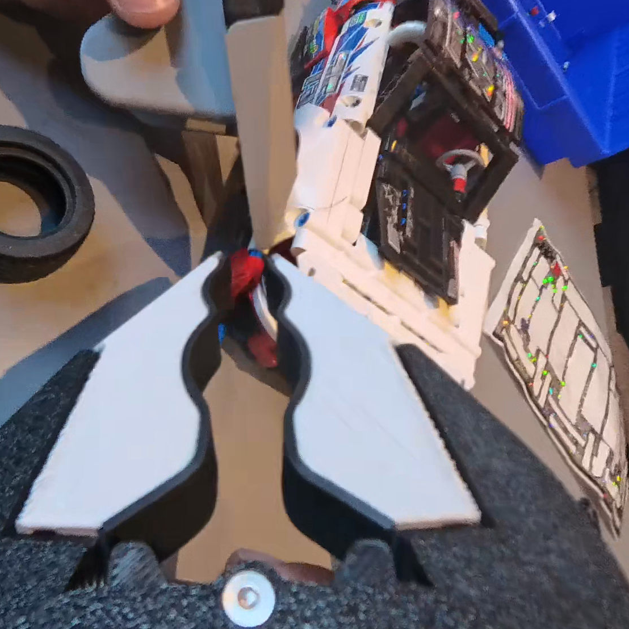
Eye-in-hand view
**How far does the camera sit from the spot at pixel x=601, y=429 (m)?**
The camera is 0.378 meters from the spot at pixel x=601, y=429.

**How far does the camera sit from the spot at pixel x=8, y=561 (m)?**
The camera is 0.054 meters from the spot at pixel x=8, y=561.

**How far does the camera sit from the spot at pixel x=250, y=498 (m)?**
The camera is 0.172 meters from the spot at pixel x=250, y=498.

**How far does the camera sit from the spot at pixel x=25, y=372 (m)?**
The camera is 0.129 meters from the spot at pixel x=25, y=372.

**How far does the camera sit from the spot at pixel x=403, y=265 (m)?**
The camera is 0.180 meters from the spot at pixel x=403, y=265.

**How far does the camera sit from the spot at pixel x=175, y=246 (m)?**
The camera is 0.174 meters from the spot at pixel x=175, y=246.

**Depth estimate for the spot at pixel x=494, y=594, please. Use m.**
It's about 0.060 meters away.

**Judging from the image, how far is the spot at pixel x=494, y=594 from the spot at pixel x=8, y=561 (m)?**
Approximately 0.061 meters.

